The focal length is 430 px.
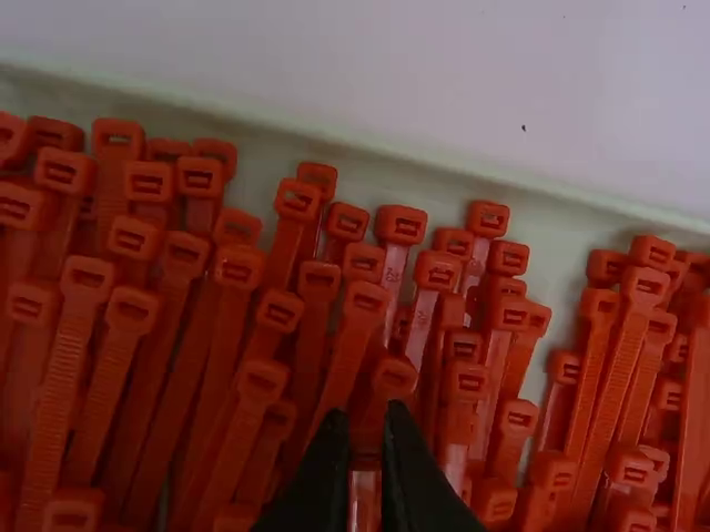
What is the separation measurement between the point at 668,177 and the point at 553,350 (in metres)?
0.062

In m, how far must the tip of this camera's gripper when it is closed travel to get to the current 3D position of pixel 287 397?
0.019

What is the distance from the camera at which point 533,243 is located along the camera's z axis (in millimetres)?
114

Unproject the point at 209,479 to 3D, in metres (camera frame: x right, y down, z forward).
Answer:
(-0.034, 0.046, 0.094)

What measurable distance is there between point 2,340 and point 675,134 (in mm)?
174

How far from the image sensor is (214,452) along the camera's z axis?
0.095 metres

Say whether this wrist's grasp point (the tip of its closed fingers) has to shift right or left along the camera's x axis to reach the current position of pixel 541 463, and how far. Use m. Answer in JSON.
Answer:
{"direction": "right", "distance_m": 0.043}

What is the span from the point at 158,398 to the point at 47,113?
6.4 cm

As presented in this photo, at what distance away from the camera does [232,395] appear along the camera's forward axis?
0.095 metres

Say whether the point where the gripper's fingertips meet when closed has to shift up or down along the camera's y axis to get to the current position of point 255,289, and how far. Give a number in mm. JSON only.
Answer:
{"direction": "up", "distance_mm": 30}

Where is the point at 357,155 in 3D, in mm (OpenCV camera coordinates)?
(-2, -27, 101)

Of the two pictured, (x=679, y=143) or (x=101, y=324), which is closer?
(x=101, y=324)

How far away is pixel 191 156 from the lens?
90 millimetres

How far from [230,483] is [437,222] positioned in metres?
0.077

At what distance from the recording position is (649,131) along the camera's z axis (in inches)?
4.82

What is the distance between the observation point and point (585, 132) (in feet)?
0.390

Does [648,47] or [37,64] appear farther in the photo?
[648,47]

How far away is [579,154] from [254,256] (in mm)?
92

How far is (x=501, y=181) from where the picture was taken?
105mm

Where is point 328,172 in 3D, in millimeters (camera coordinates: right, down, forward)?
(-8, -22, 99)

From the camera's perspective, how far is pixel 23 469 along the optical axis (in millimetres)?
87

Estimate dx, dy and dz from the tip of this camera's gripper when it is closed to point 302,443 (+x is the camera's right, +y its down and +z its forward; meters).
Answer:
(-0.015, 0.006, 0.005)

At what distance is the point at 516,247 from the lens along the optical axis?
10.9 centimetres

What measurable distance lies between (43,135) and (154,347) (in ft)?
0.161
